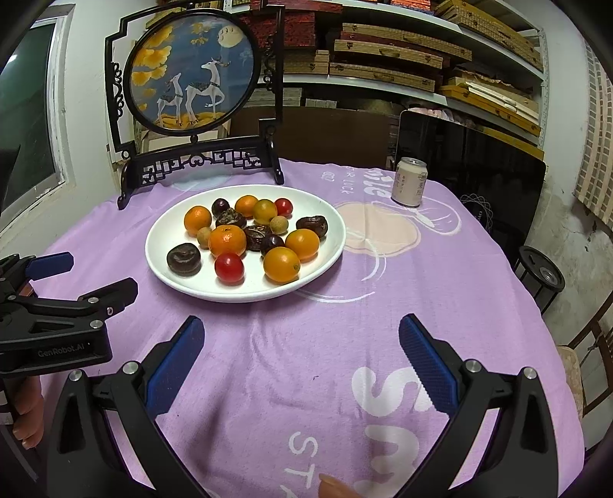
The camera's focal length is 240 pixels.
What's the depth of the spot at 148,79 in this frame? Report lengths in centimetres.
31.4 centimetres

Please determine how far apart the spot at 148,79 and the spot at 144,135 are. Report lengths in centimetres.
110.3 centimetres

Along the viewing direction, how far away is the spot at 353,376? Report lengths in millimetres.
169 millimetres

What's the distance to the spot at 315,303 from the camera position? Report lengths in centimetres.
23.4 centimetres

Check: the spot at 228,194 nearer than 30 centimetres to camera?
no

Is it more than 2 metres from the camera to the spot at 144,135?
no

